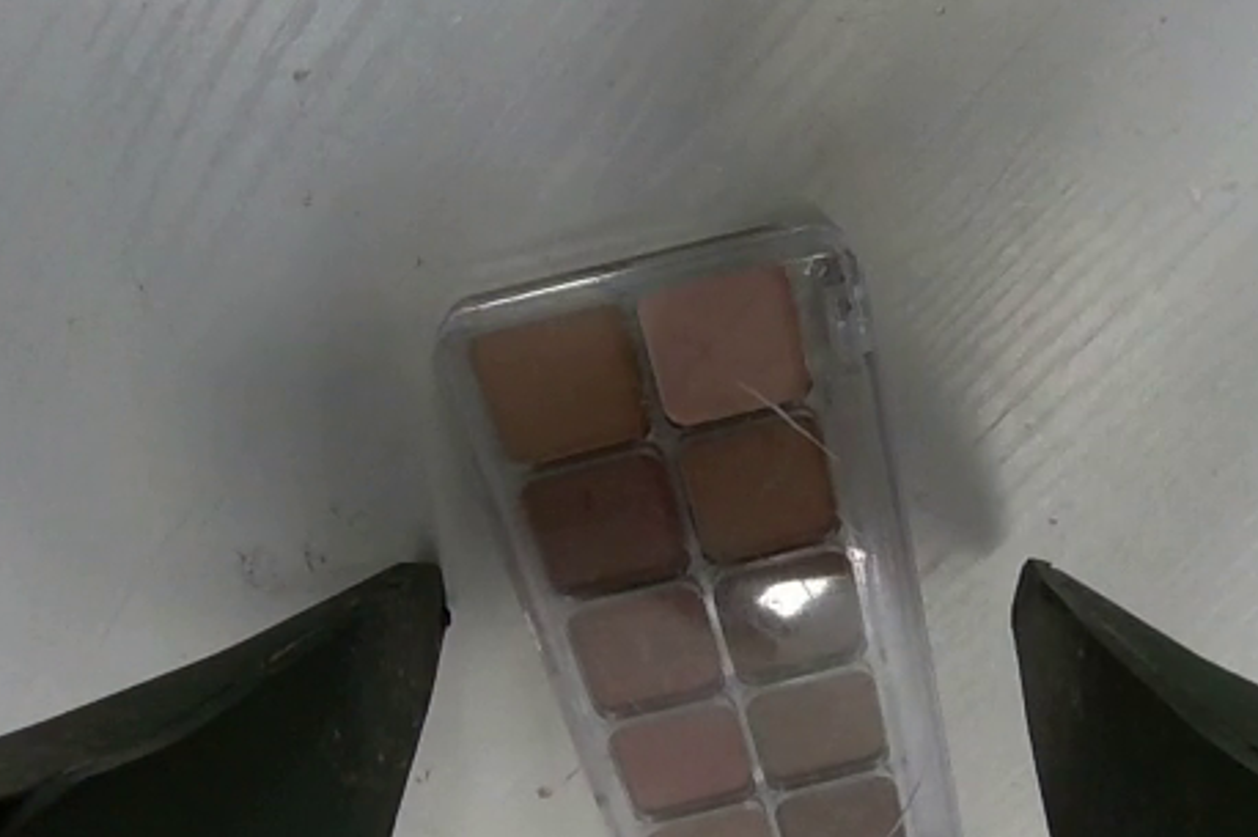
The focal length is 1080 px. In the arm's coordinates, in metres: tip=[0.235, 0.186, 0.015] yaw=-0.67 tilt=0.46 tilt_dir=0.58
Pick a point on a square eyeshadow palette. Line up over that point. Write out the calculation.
Square eyeshadow palette: pixel (668, 413)
Spot straight below the gripper: (724, 588)
Offset right in the picture ≈ -0.006 m
Offset up in the picture ≈ 0.027 m
Picture right, in the arm's axes = (cos(yaw), sin(yaw)) = (cos(-0.67), sin(-0.67)) = (0.784, -0.621)
Picture up, in the arm's axes = (-sin(yaw), cos(yaw)) = (0.621, 0.784)
Move = offset right * picture right + offset up * picture up = -0.006 * (0.784, -0.621) + 0.027 * (0.621, 0.784) = (0.012, 0.025) m
New position = tip + move = (0.235, 0.186) + (0.012, 0.025) = (0.247, 0.211) m
Distance to move = sqrt(0.012^2 + 0.025^2) = 0.028 m
Already lined up (within 0.02 m)? 0.028 >= 0.02, so no
